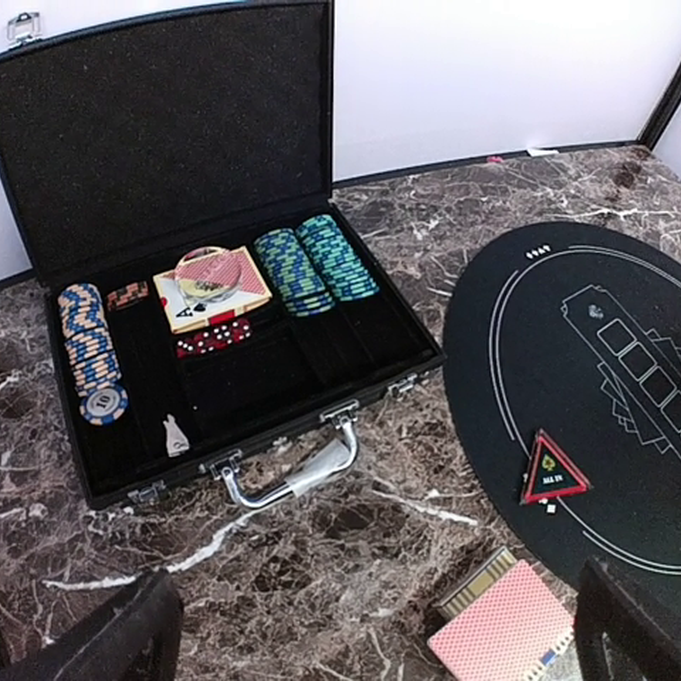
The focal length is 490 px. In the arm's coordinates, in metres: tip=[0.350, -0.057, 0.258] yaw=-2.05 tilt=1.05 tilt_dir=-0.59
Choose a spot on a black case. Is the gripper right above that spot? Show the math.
Black case: pixel (153, 138)
Spot straight below the gripper: (312, 632)
Error right in the image ≈ -0.160 m
Error up in the image ≈ 0.332 m
Image right, in the arm's axes = (cos(yaw), sin(yaw)) = (cos(-2.05), sin(-2.05)) = (-0.461, -0.887)
Image up, in the arm's axes = (-sin(yaw), cos(yaw)) = (0.887, -0.461)
Move = error right * image right + error up * image up = -0.160 * (-0.461, -0.887) + 0.332 * (0.887, -0.461) = (0.368, -0.011) m
New position = tip + move = (0.350, -0.057) + (0.368, -0.011) = (0.718, -0.068) m
Distance to move = sqrt(0.368^2 + (-0.011)^2) = 0.368 m
Lined up (within 0.02 m)? 0.368 >= 0.02, so no
